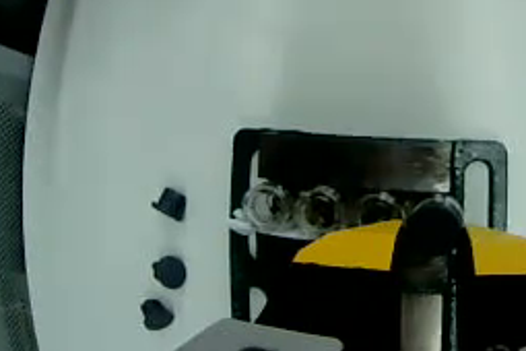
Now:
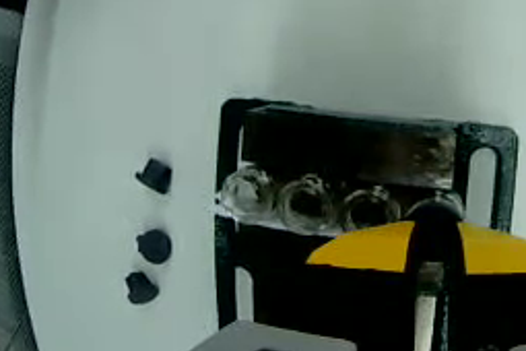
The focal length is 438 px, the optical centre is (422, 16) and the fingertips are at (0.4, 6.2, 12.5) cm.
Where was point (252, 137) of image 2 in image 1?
[267, 157]
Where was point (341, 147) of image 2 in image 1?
[346, 161]
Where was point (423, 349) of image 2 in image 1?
out of view
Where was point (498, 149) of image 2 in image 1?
[489, 162]
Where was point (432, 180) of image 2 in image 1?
[431, 185]
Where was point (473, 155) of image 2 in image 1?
[467, 168]
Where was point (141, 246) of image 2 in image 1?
[156, 273]
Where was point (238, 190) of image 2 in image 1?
[255, 205]
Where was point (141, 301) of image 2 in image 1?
[156, 326]
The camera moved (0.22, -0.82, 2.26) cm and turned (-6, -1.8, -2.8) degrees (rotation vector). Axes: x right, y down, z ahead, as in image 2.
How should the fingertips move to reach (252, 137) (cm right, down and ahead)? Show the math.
Same point in image 1: (267, 157)
Lens distortion: large, but it mostly cancels out here
Without the rotation = (267, 157) rotated by (6, 1.8, 2.8) degrees = (281, 100)
Parallax in y = 100 - 137 = -37 px
Pixels from centre = 100 - 16 = 84 px
Depth = (focal length × move down - pixels from centre × move ahead) / parallax = (438 × (-0.82) - 84 × 2.26) / (-37) = (-359.16 - 189.84) / (-37) = -549 / (-37) = 14.8 cm
Right of the camera ≈ -6.2 cm
Down from the camera ≈ 4.4 cm
From the fingertips = (right, down, depth) - fingertips = (-6.2, 4.4, 14.8) - (0.4, 6.2, 12.5) = (-6.6, -1.8, 2.3) cm
Between the fingers? no
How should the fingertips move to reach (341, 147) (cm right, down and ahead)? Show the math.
Same point in image 1: (346, 161)
Lens distortion: small
Without the rotation = (346, 161) rotated by (6, 1.8, 2.8) degrees = (356, 108)
Parallax in y = 108 - 147 = -39 px
Pixels from centre = 108 - 16 = 92 px
Depth = (focal length × move down - pixels from centre × move ahead) / parallax = (438 × (-0.82) - 92 × 2.26) / (-39) = (-359.16 - 207.92) / (-39) = -567.08 / (-39) = 14.5 cm
Right of the camera ≈ -2.8 cm
Down from the camera ≈ 4.5 cm
From the fingertips = (right, down, depth) - fingertips = (-2.8, 4.5, 14.5) - (0.4, 6.2, 12.5) = (-3.2, -1.7, 2.0) cm
Between the fingers? no
